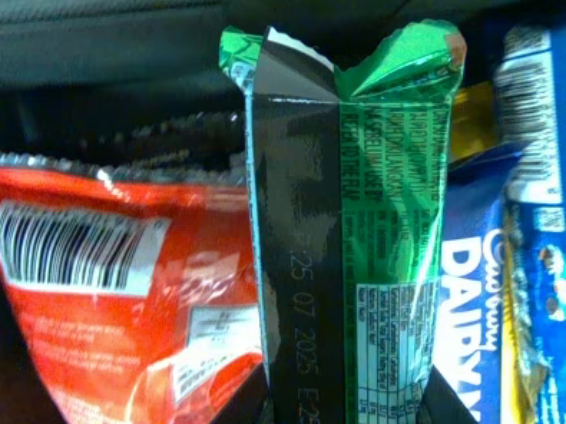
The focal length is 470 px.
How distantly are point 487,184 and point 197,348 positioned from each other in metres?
0.077

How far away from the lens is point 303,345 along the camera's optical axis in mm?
74

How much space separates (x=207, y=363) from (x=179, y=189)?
0.043 meters

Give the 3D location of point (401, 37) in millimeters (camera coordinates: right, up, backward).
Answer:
(20, 30, -78)

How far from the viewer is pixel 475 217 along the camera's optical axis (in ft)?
0.348

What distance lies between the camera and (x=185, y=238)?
4.46 inches

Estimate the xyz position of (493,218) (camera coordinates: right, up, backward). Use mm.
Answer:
(50, -2, -106)

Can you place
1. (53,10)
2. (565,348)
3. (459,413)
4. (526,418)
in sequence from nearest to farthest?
(459,413)
(53,10)
(565,348)
(526,418)

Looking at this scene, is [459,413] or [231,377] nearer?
[459,413]

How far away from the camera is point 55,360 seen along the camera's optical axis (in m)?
0.114

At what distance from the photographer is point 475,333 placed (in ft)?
0.367

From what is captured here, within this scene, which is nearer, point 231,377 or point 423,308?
point 423,308

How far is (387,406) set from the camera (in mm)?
70

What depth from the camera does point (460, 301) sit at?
0.361ft

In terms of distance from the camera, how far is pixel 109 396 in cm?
11.0

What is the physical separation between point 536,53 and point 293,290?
7.8 centimetres

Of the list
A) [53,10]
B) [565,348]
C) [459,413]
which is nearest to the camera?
[459,413]

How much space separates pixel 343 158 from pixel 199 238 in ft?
0.171

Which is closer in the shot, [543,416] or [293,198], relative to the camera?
[293,198]

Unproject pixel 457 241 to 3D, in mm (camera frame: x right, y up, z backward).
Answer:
(42, -7, -107)

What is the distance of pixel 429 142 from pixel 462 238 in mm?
43

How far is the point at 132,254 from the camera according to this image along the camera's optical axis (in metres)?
0.111

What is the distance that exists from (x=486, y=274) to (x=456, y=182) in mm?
24
